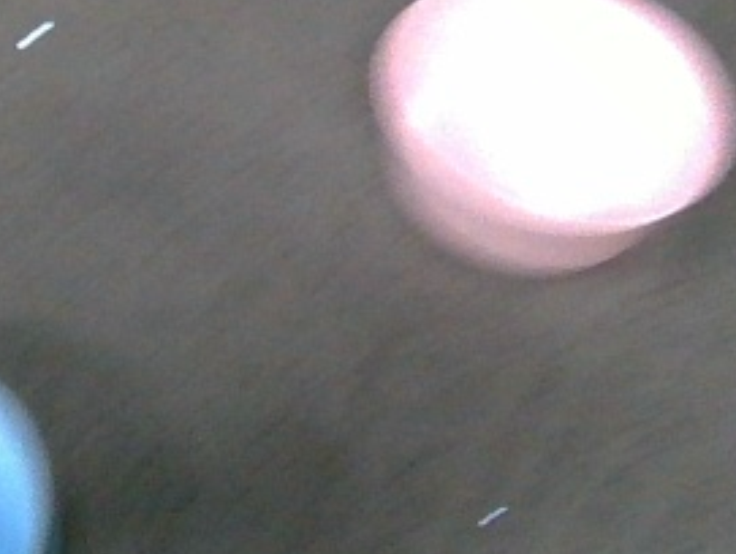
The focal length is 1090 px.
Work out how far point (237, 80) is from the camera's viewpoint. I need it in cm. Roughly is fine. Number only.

43

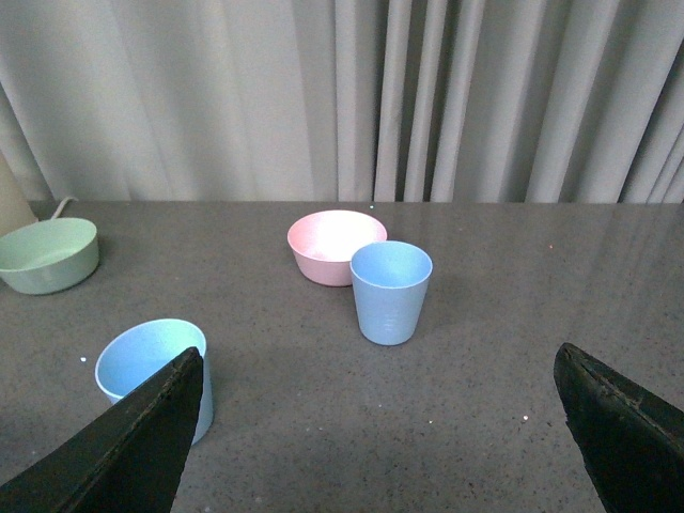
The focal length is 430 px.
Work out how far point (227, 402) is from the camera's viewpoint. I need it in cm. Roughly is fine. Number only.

37

